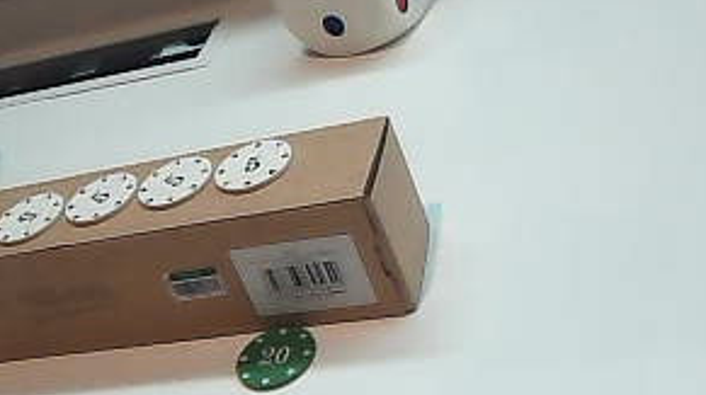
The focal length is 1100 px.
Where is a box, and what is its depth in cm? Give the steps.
Pixel: (149, 255)
Edges: (123, 167), (155, 346)
Size in the image = sqrt((155 - 123)^2 + (346 - 167)^2) = 182 px
Actual size: about 9.1 cm
Depth = focal length * actual size / size in the image = 1100 * 9.1 / 182 = 55.0 cm
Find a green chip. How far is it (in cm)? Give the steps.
Pixel: (272, 359)
Edges: (241, 379), (312, 336)
Size in the image = sqrt((312 - 241)^2 + (379 - 336)^2) = 83 px
Actual size: about 3.8 cm
Depth = focal length * actual size / size in the image = 1100 * 3.8 / 83 = 50.4 cm
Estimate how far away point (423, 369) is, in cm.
46.6
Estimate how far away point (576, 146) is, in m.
0.55
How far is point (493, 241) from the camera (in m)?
0.52
